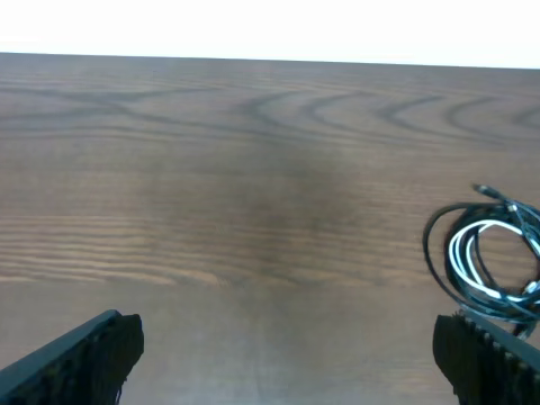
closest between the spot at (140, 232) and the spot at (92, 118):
The spot at (140, 232).
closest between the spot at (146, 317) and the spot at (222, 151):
The spot at (146, 317).
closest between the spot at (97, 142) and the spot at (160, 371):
The spot at (160, 371).
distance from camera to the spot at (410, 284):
0.41 meters.
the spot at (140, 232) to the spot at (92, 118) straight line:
0.19 meters.
